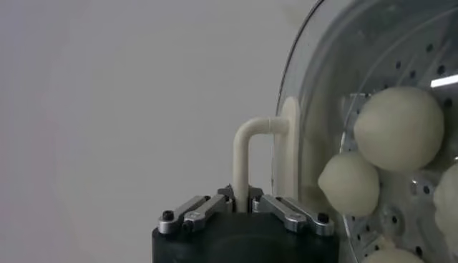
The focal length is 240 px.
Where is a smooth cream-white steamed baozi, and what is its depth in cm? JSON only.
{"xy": [398, 128], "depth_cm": 19.1}
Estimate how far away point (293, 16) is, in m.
0.565
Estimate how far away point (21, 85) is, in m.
0.531
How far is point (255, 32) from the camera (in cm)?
56.0
